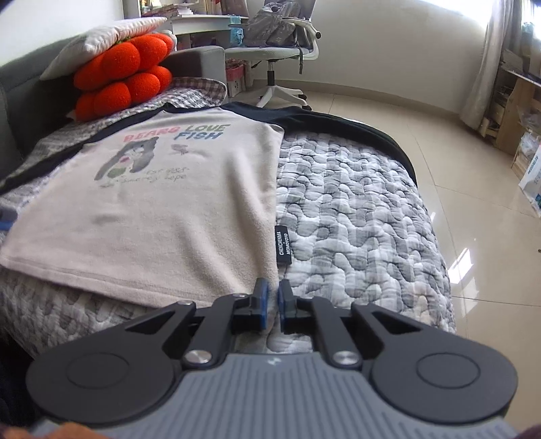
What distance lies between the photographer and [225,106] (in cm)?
46.7

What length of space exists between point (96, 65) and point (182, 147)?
586 mm

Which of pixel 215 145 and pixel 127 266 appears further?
pixel 215 145

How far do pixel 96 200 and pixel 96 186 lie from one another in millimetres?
41

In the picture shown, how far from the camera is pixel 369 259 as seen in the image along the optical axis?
196 mm

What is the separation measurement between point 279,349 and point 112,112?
812 millimetres

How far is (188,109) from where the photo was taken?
1.527 ft

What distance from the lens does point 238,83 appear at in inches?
79.03

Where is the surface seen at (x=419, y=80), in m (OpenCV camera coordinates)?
(1.304, -1.275, 1.678)

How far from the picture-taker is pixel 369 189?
0.269 m

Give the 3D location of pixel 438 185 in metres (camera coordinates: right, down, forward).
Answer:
(0.802, -0.188, 1.011)

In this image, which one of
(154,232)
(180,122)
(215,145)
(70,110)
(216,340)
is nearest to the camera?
(216,340)

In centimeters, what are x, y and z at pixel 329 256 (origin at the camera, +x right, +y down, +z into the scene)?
(4.6, 2.6, 19.9)

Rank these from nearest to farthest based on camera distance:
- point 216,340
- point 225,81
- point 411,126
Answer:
point 216,340 < point 225,81 < point 411,126

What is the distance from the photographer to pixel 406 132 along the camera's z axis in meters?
1.446

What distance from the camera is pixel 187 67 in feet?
2.540

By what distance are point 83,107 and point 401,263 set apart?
935 millimetres

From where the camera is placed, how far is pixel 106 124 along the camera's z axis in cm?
52.9

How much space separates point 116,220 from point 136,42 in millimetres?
720

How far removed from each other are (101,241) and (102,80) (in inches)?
27.33

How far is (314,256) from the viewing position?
0.654ft

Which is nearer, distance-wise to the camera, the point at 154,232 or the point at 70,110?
the point at 154,232
